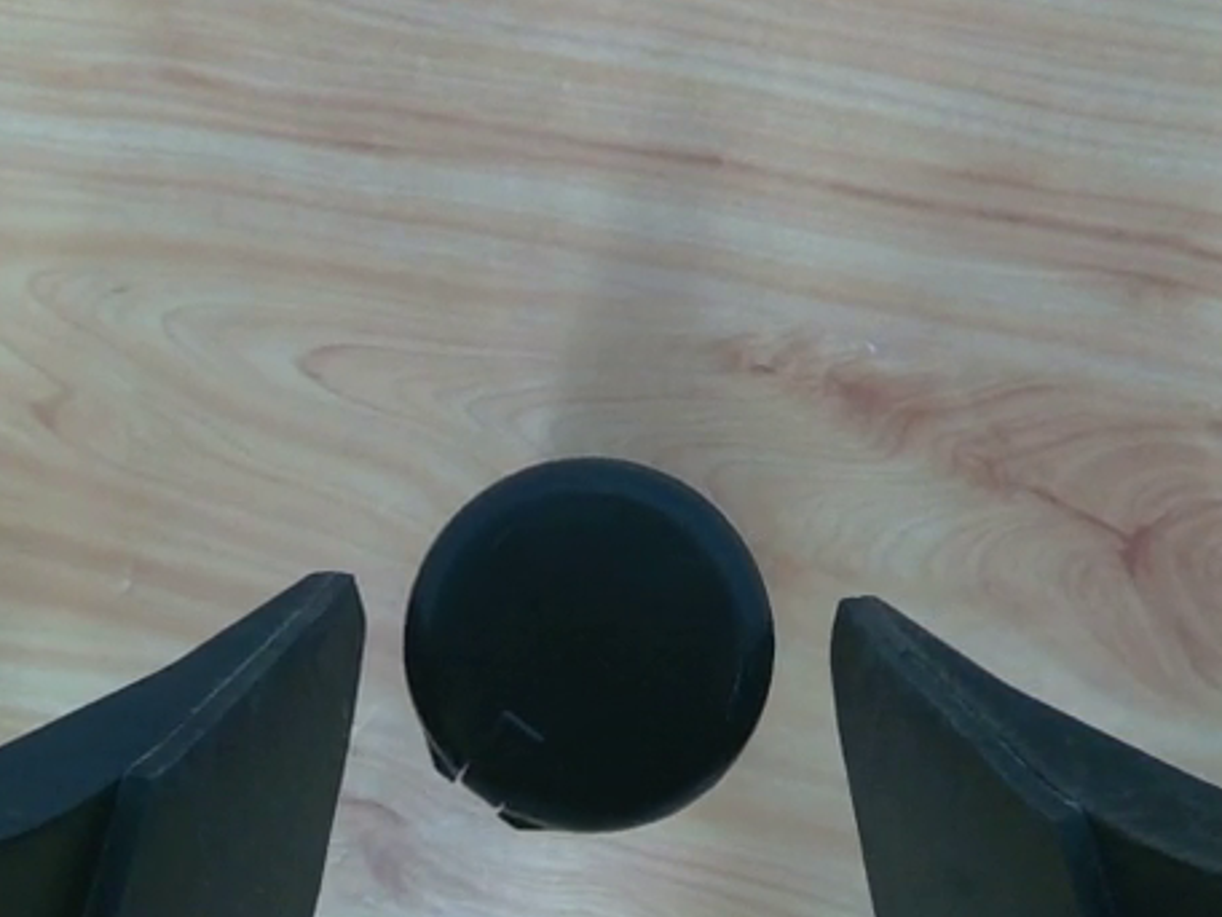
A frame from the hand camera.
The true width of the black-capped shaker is 40 millimetres.
